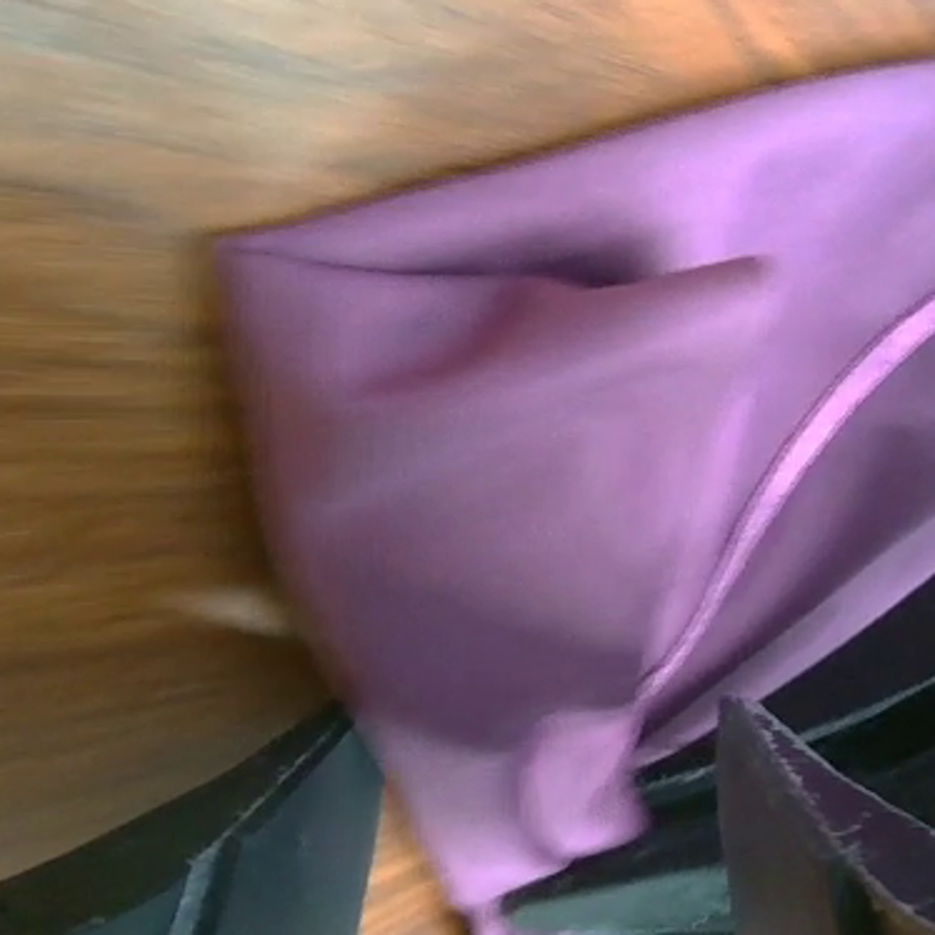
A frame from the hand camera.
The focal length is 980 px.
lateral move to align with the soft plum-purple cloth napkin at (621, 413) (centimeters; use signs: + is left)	-1.1
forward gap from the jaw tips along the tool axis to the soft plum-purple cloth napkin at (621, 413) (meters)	0.020
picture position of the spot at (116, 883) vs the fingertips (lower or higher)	lower
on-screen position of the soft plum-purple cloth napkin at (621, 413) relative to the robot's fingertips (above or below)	above
